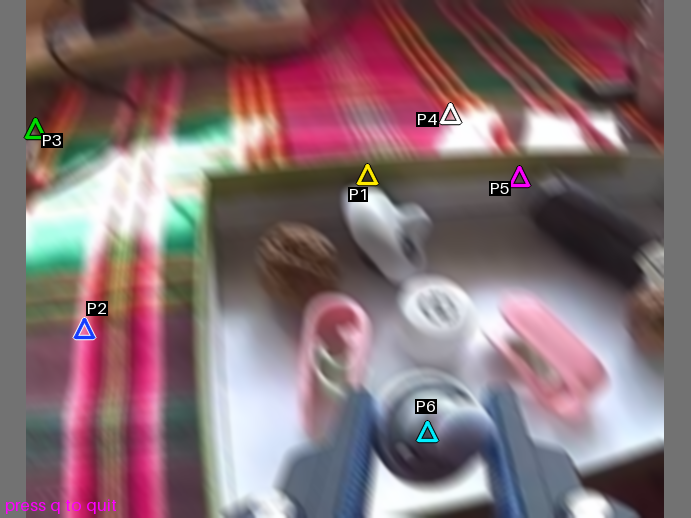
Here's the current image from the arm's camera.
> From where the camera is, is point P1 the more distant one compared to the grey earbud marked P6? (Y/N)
Y.
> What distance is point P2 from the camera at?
~0.204m.
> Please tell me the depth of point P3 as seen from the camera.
~0.286m.
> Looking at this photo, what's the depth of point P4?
~0.322m.
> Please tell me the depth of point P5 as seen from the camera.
~0.241m.
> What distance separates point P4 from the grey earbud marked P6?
~0.255m.
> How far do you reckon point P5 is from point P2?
~0.205m.
